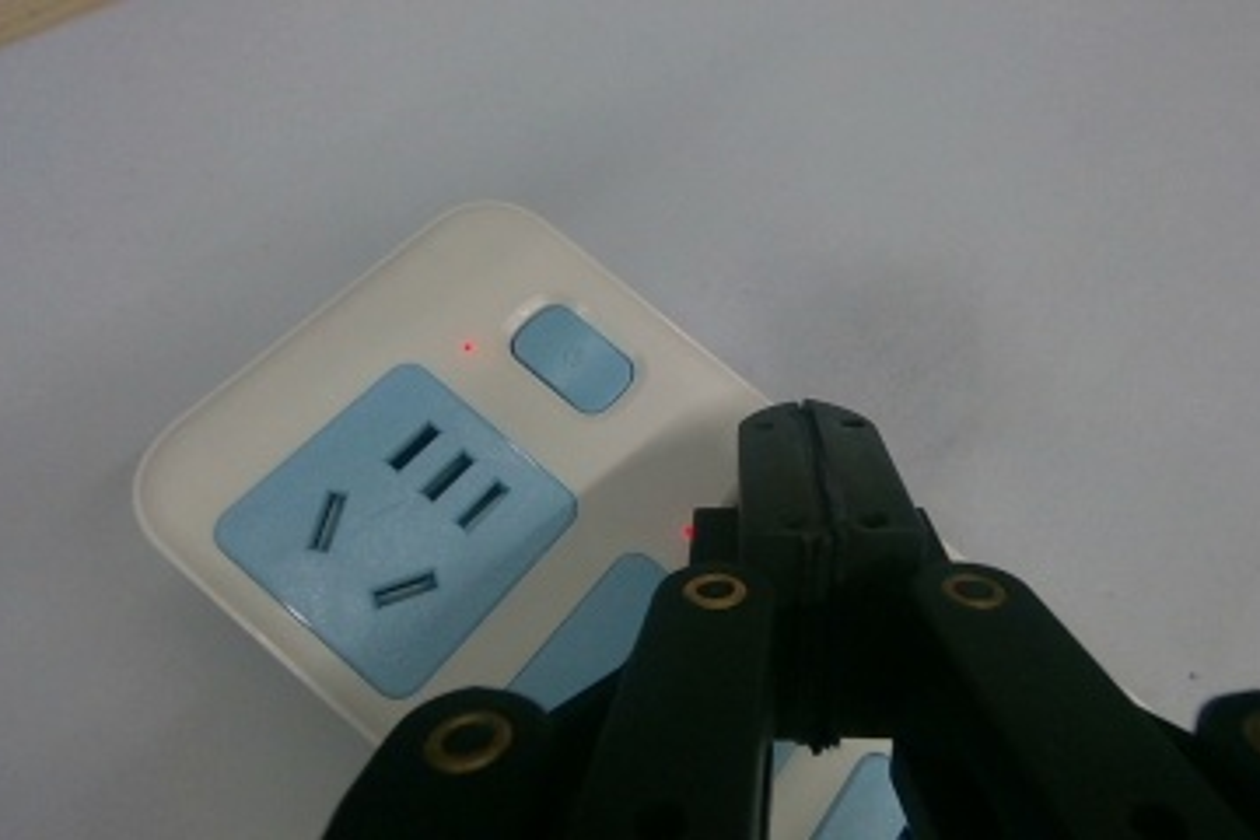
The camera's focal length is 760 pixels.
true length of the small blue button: 1.8 cm.
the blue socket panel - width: 3.4 cm.
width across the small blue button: 1.2 cm.
